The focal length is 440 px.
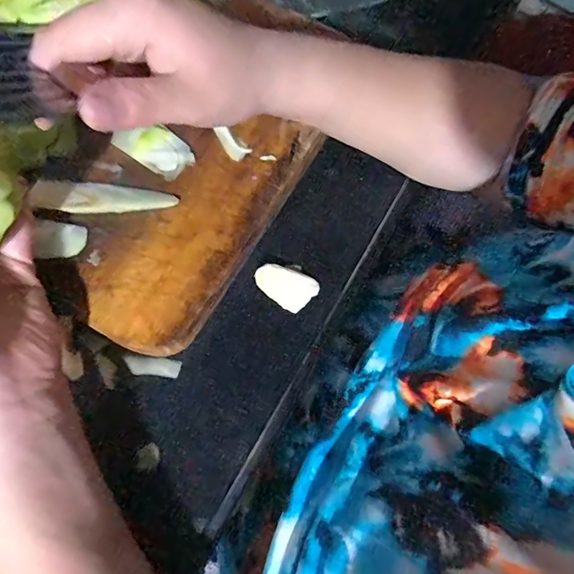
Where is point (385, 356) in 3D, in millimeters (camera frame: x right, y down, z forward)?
(62, 44, 281)

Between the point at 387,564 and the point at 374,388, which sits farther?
the point at 374,388

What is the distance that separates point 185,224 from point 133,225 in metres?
0.04

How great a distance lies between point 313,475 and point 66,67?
9.50 inches

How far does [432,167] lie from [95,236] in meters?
0.24

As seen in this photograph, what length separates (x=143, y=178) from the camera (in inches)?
12.27

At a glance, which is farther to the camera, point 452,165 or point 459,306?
point 452,165

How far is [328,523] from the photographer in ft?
0.75

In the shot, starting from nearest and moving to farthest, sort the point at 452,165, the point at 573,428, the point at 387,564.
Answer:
the point at 573,428, the point at 387,564, the point at 452,165

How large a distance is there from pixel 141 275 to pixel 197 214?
56 mm

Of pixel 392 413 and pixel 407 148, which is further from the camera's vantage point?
pixel 407 148

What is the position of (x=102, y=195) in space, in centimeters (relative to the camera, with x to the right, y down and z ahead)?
(-12.6, -6.2, 30.3)

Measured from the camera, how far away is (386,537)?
0.675 feet

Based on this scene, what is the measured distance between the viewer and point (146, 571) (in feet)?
0.76

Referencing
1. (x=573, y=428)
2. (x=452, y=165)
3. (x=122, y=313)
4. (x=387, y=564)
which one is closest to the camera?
(x=573, y=428)

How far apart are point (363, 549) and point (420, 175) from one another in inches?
9.76

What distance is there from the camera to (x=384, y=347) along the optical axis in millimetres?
284

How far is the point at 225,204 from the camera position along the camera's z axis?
306 mm

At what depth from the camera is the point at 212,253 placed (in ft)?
0.97

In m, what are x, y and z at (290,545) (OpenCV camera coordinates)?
(0.002, 0.141, 0.242)

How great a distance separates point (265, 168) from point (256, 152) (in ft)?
0.05

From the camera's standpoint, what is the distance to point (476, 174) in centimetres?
31.7

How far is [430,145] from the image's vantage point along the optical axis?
0.30 metres
